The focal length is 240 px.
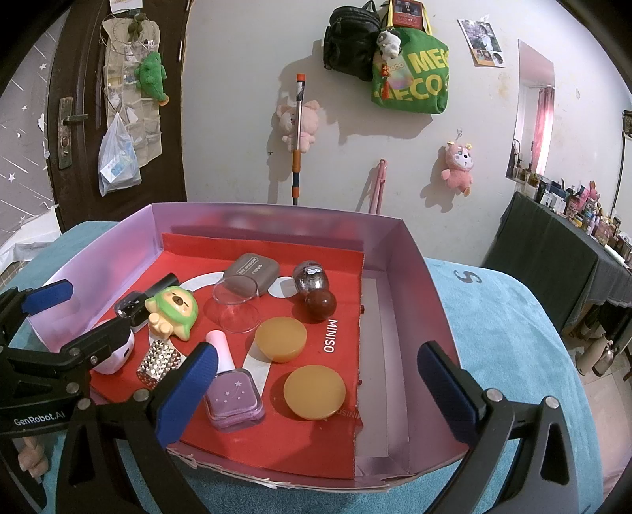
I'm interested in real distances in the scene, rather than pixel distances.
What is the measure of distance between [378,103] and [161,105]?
964mm

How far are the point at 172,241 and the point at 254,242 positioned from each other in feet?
0.385

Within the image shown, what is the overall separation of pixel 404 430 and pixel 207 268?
0.250 m

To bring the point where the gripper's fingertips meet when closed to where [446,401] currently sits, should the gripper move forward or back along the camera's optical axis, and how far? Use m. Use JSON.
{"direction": "back", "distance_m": 0.057}

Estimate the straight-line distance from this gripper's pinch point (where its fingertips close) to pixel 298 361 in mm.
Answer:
53

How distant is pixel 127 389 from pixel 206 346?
0.364 feet

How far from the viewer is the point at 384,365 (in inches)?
6.81

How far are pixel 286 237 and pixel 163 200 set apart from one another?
114.3 cm

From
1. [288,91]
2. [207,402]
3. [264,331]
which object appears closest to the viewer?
[207,402]

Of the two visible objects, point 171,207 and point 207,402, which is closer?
point 207,402

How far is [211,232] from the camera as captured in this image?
0.267 m

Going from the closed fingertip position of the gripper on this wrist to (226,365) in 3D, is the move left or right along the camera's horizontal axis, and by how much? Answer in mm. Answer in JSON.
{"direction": "left", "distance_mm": 61}

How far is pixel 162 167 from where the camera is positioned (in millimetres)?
956

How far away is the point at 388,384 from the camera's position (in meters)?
0.159

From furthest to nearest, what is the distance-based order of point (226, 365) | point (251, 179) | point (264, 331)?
point (251, 179) > point (264, 331) > point (226, 365)

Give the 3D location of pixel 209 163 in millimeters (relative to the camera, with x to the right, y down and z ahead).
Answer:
(-571, -597, 1111)

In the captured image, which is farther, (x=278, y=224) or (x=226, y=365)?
(x=278, y=224)

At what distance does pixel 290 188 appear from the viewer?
3.784 feet

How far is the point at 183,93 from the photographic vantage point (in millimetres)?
876

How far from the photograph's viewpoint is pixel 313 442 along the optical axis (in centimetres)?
12.0

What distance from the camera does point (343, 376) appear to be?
161 millimetres

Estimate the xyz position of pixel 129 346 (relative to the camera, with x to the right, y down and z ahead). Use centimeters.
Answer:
(-15.0, 5.8, 14.5)

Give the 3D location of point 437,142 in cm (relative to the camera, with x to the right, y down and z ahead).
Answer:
(56.7, -61.5, 90.8)

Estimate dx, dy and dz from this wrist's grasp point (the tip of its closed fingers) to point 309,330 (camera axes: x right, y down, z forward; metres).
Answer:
(-0.007, 0.010, 0.067)

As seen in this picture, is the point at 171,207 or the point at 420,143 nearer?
the point at 171,207

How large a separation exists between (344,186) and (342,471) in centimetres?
114.8

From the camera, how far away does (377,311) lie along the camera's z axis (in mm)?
222
